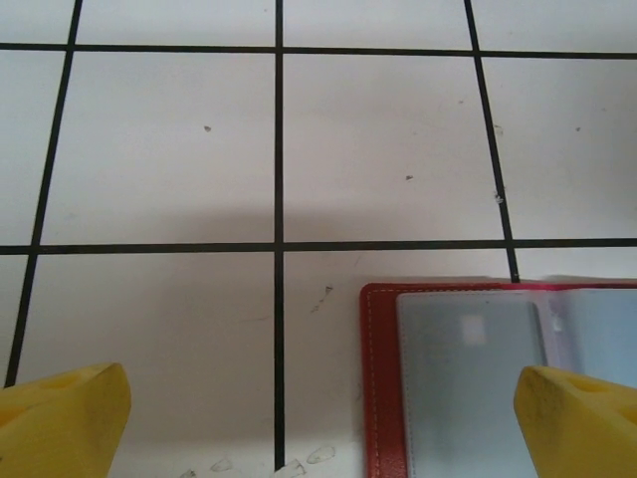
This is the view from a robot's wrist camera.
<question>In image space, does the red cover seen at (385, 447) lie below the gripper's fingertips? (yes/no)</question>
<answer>Yes.</answer>
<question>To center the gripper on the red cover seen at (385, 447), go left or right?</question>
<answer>That's right.</answer>
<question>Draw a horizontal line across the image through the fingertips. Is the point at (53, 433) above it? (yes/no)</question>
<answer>No.</answer>
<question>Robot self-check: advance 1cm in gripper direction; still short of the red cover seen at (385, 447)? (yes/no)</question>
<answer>Yes.</answer>
